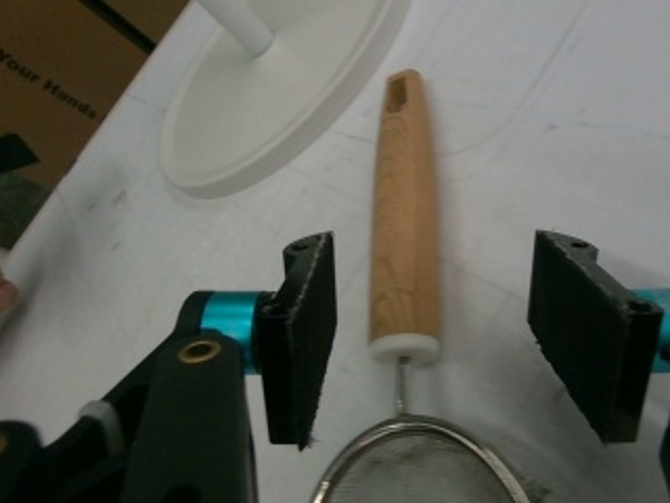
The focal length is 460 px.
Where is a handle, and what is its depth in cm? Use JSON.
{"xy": [405, 309], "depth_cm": 13.3}
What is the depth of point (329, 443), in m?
0.144
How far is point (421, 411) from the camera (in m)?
0.131
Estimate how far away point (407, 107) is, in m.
0.174
